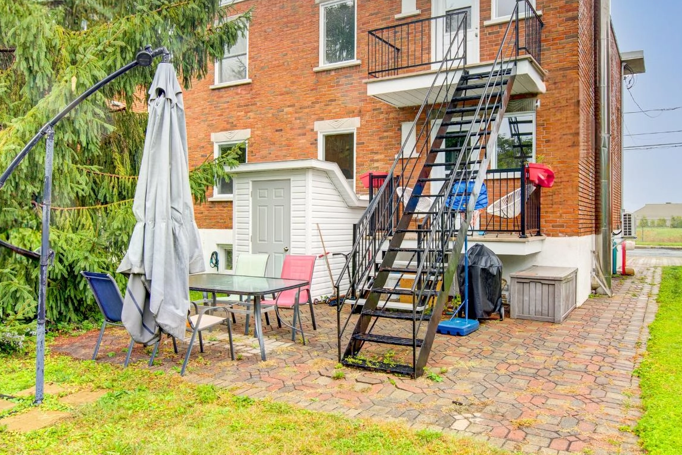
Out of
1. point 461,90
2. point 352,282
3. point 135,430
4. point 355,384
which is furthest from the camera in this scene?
point 461,90

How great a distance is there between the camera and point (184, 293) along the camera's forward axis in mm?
5717

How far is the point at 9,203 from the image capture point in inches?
268

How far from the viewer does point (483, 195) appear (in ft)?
31.9

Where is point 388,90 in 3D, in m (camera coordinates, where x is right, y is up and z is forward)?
(0.91, 2.59, 10.15)

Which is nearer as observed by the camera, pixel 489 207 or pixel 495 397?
pixel 495 397

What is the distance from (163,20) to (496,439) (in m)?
7.07

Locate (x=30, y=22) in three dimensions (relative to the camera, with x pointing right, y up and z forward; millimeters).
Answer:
(-3875, 2566, 6830)

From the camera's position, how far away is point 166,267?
18.3 ft

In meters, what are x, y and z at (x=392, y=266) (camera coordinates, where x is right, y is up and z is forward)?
(0.72, -0.54, 7.42)

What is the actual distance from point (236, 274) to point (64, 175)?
2.77 meters

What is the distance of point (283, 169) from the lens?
33.5ft

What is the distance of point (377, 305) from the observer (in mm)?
6240

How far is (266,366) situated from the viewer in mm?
5833

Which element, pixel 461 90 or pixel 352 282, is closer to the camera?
pixel 352 282

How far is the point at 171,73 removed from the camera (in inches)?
224

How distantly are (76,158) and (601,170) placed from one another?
10293 mm

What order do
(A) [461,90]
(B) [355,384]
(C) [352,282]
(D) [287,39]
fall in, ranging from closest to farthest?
1. (B) [355,384]
2. (C) [352,282]
3. (A) [461,90]
4. (D) [287,39]

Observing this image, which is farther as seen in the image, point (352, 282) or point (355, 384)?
point (352, 282)

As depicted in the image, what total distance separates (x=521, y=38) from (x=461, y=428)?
797 cm

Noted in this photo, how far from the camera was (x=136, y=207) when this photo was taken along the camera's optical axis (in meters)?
5.62

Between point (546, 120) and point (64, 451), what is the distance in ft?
29.5

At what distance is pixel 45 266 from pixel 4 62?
4578mm
